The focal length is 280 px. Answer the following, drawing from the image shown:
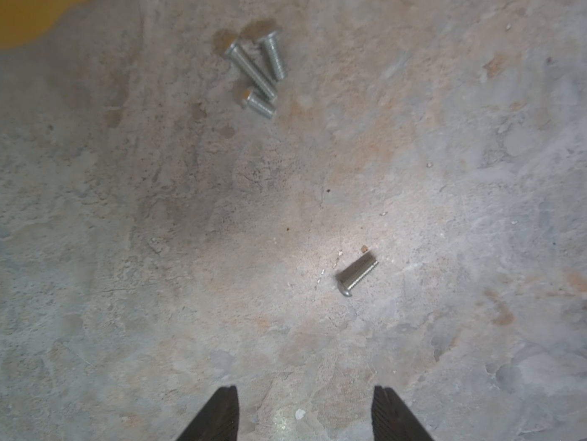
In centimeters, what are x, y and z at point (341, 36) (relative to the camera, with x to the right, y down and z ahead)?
(1.8, -6.3, 10.6)

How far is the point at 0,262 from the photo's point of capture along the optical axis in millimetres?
142

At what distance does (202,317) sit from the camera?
0.152 m

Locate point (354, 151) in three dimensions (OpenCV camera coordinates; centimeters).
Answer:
(2.7, -2.7, 12.1)

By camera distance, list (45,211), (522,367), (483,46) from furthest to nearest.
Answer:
(522,367) > (45,211) > (483,46)

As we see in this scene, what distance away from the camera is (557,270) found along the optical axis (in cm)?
14.1

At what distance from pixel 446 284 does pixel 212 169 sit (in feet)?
0.420

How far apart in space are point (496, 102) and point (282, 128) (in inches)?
3.48

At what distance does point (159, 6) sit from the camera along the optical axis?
10.5cm

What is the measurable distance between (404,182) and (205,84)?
0.091 meters

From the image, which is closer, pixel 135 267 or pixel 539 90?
pixel 539 90

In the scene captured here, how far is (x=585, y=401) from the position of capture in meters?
0.176

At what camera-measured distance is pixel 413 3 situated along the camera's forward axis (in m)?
0.102

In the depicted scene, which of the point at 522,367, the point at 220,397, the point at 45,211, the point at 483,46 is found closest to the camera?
the point at 220,397

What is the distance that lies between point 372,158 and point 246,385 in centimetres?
14.3

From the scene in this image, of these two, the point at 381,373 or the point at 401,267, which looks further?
the point at 381,373

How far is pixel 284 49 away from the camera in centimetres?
10.8

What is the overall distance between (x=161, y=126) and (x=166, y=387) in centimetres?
14.1

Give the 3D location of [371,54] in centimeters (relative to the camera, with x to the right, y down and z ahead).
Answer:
(3.0, -5.9, 10.8)

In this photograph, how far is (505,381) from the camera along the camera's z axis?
0.554ft

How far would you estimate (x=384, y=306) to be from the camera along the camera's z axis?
0.149 m

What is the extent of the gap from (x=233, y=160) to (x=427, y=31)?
8.8 centimetres

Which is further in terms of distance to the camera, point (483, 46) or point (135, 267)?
point (135, 267)
